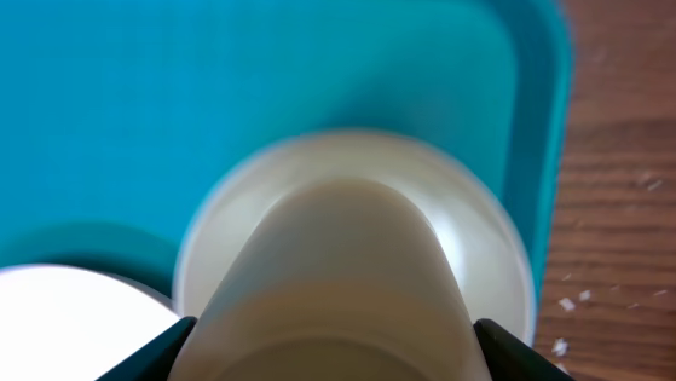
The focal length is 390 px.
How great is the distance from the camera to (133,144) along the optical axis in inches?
7.16

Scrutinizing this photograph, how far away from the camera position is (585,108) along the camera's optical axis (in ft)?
0.536

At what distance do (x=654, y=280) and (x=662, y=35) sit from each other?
101mm

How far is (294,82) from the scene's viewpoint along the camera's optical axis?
0.172m

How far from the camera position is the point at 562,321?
171 millimetres

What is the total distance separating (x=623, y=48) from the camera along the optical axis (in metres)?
0.160

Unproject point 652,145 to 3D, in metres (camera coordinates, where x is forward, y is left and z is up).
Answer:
(0.162, -0.130, 0.019)

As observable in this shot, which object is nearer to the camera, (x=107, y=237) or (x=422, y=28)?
(x=422, y=28)

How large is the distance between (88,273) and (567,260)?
0.210 m

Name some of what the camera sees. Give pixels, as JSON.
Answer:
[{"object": "cream cup", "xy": [339, 247]}]

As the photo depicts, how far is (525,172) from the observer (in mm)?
158

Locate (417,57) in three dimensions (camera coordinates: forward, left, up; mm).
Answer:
(166, -34, 56)

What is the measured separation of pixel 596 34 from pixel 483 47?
4.6cm

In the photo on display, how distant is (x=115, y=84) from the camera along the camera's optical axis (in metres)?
0.180

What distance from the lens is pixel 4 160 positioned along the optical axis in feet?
0.619

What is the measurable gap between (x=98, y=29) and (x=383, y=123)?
13.8 cm
